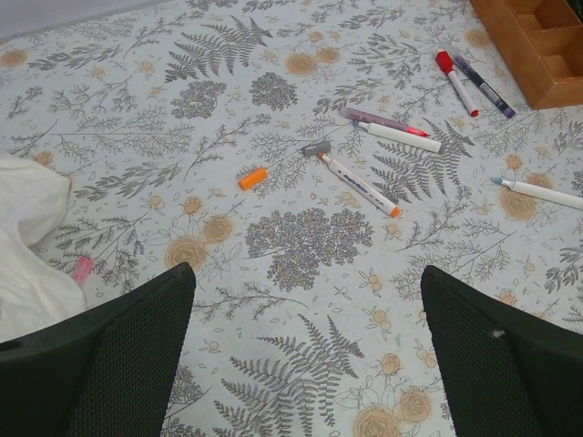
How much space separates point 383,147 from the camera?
455mm

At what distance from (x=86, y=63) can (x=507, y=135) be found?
53.0 cm

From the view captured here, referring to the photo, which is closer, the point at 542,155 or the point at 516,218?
the point at 516,218

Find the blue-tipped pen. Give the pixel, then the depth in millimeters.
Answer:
(546,194), 422 millimeters

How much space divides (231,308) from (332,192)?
16.2 cm

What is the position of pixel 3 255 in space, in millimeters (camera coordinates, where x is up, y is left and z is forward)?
(-30, 231, 325)

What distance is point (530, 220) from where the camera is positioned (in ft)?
1.37

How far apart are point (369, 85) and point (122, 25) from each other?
33.7cm

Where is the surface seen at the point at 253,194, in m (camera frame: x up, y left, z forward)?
(0.026, 0.040, 0.424)

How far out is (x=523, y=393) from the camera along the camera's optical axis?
7.5 cm

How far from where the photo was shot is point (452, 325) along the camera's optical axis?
114 millimetres

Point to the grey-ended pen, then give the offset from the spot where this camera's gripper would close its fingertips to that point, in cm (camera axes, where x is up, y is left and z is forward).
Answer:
(402, 137), offset (11.6, -12.3, 30.3)

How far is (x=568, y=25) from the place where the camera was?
50.9 cm

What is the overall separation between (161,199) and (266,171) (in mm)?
114

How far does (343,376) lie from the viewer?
0.34 metres

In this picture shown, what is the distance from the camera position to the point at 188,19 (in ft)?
1.78

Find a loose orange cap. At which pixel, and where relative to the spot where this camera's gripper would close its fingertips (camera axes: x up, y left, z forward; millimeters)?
(252, 178), offset (62, 48, 273)

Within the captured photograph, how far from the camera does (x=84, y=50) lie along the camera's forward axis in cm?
51.0

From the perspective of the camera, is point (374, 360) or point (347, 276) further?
point (347, 276)

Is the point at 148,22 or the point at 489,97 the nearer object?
the point at 489,97
